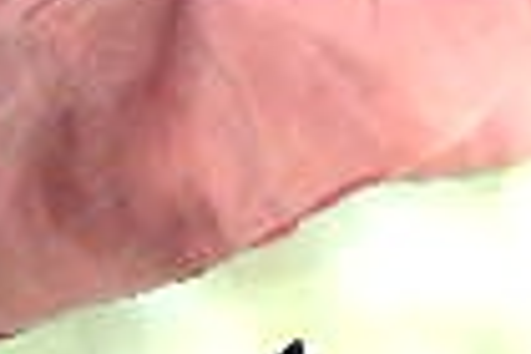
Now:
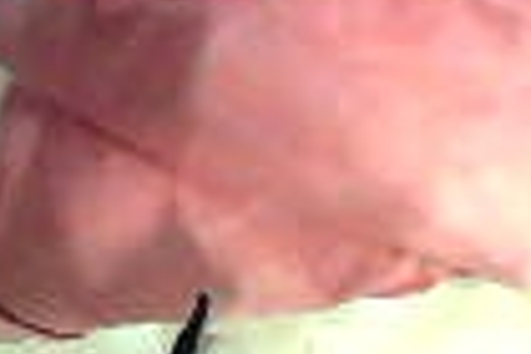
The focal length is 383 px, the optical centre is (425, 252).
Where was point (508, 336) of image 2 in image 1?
[529, 263]
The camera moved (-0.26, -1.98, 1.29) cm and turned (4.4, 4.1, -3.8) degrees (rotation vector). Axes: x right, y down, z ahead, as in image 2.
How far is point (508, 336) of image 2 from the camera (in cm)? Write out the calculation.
Match in image 1: (529, 263)
Lens distortion: small
With the camera's turn undone = (529, 263) rotated by (-4.4, -4.1, 3.8) degrees = (499, 298)
Disparity in y = 298 − 336 = -38 px
Pixels from centre = 298 − 252 = 46 px
Depth = (focal length × move down − pixels from centre × move ahead) / disparity = (383 × (-1.98) − 46 × 1.29) / (-38) = (-758.34 − 59.34) / (-38) = -817.68 / (-38) = 21.5 cm
